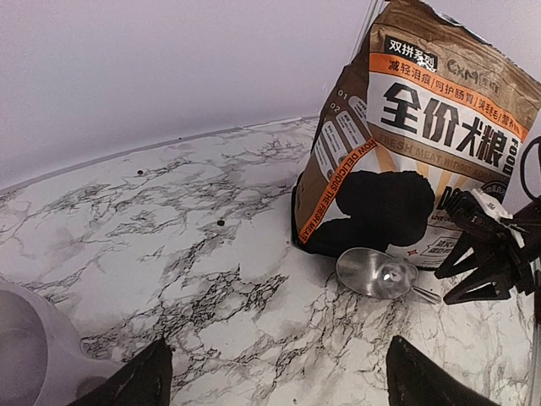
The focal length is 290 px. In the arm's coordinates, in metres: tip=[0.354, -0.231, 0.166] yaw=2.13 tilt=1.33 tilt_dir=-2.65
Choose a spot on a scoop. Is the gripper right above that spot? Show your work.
Scoop: at (370, 272)
Spot straight below the gripper: below the picture
Gap right in the picture ≈ 0.150 m
Gap up in the picture ≈ 0.167 m
Picture right, in the arm's axes = (cos(yaw), sin(yaw)) = (cos(2.13), sin(2.13)) = (-0.531, 0.848)
Picture up, in the arm's axes = (-sin(yaw), cos(yaw)) = (-0.848, -0.531)
Move = gap right × picture right + gap up × picture up = 0.150 × (-0.531, 0.848) + 0.167 × (-0.848, -0.531) = (-0.221, 0.039) m
Goal = tip + move = (0.354, -0.231) + (-0.221, 0.039) = (0.133, -0.192) m
Distance to move = √((-0.221)² + 0.039²) = 0.224 m
Lined up (within 0.02 m)? 0.224 ≥ 0.02, so no
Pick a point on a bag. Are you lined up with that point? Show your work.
Bag: at (428, 114)
Spot straight below the gripper: below the picture
Gap right in the picture ≈ 0.134 m
Gap up in the picture ≈ 0.199 m
Picture right, in the arm's axes = (cos(yaw), sin(yaw)) = (cos(2.13), sin(2.13)) = (-0.531, 0.848)
Picture up, in the arm's axes = (-sin(yaw), cos(yaw)) = (-0.848, -0.531)
Move = gap right × picture right + gap up × picture up = 0.134 × (-0.531, 0.848) + 0.199 × (-0.848, -0.531) = (-0.240, 0.008) m
Goal = tip + move = (0.354, -0.231) + (-0.240, 0.008) = (0.114, -0.223) m
Distance to move = √((-0.240)² + 0.008²) = 0.240 m
Lined up (within 0.02 m)? 0.240 ≥ 0.02, so no
